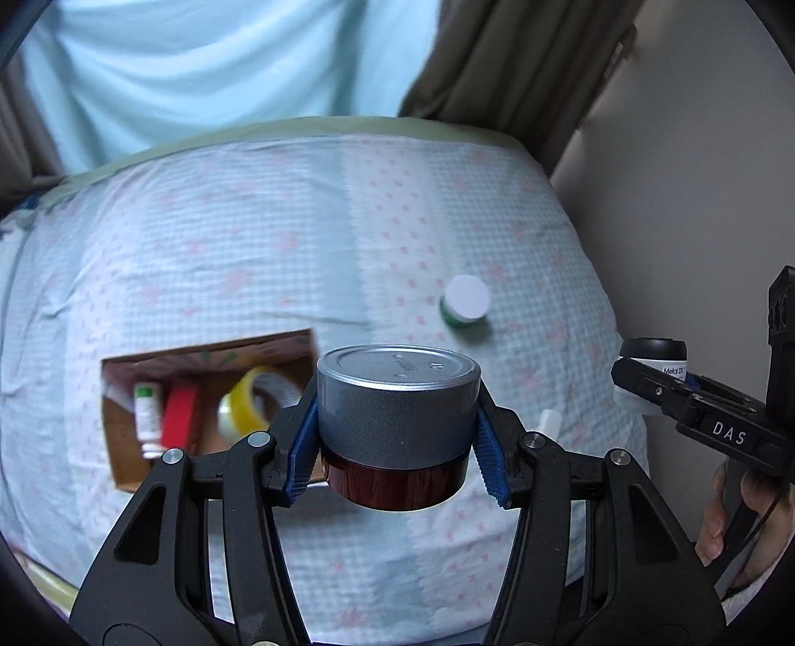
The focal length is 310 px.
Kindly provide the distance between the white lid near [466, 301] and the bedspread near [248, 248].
0.381 meters
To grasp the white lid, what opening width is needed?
0.076 meters
